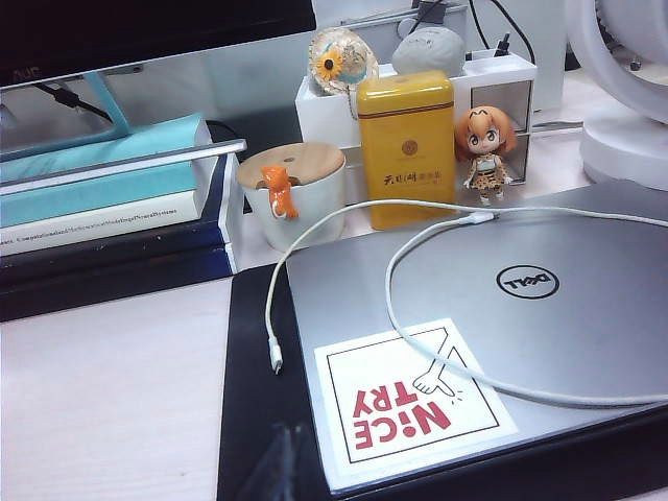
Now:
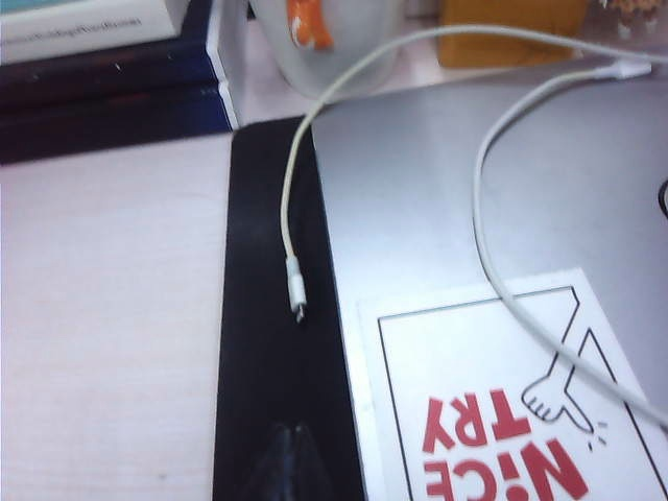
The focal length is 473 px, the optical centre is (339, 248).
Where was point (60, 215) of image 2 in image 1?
[109, 335]
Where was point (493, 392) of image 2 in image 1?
[396, 383]
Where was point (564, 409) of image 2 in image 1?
[437, 387]
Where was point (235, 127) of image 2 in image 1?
[235, 272]
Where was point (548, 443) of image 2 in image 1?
[428, 403]
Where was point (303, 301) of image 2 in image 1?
[280, 359]
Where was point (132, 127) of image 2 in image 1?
[163, 277]
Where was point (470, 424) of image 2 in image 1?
[382, 400]
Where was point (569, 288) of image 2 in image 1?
[442, 328]
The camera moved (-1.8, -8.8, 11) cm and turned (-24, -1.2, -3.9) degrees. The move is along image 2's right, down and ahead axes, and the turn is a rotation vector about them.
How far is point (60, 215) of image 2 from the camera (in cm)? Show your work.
Same point in image 1: (109, 335)
Lens distortion: small
With the camera's turn undone = (109, 335) rotated by (24, 1.2, 3.9) degrees = (119, 118)
Parallax in y = 118 - 215 = -97 px
Pixels from centre = 118 - 248 = -130 px
Depth = (focal length * move down - pixels from centre * move ahead) / parallax = (473 * (-8.8) - (-130) * 11) / (-97) = (-4162.4 - (-1430)) / (-97) = -2732.4 / (-97) = 28.2 cm
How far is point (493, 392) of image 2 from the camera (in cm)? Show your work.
Same point in image 1: (396, 383)
Lens distortion: small
With the camera's turn undone = (396, 383) rotated by (24, 1.2, 3.9) degrees = (402, 185)
Parallax in y = 185 - 392 = -207 px
Pixels from centre = 185 - 248 = -63 px
Depth = (focal length * move down - pixels from centre * move ahead) / parallax = (473 * (-8.8) - (-63) * 11) / (-207) = (-4162.4 - (-693)) / (-207) = -3469.4 / (-207) = 16.8 cm
